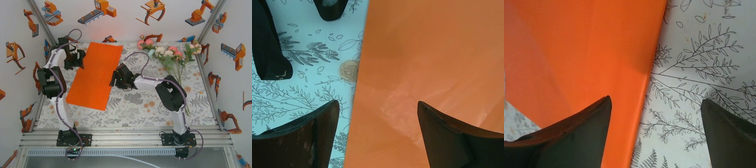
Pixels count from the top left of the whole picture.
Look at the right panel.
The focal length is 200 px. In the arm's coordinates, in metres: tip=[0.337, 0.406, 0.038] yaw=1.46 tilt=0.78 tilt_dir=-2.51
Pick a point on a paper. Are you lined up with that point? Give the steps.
Paper: pixel (580, 26)
Where the gripper would land, going straight down: (670, 93)
Error right in the image ≈ -0.104 m
Error up in the image ≈ 0.049 m
Image right, in the arm's axes = (cos(yaw), sin(yaw)) = (cos(1.46), sin(1.46)) = (0.111, 0.994)
Image up, in the arm's axes = (-sin(yaw), cos(yaw)) = (-0.994, 0.111)
Move = error right · image right + error up · image up = -0.104 · (0.111, 0.994) + 0.049 · (-0.994, 0.111) = (-0.060, -0.098) m
New position = tip + move = (0.337, 0.406) + (-0.060, -0.098) = (0.277, 0.308) m
Length of the move = √((-0.060)² + (-0.098)²) = 0.115 m
Lined up (within 0.02 m)? 0.115 ≥ 0.02, so no
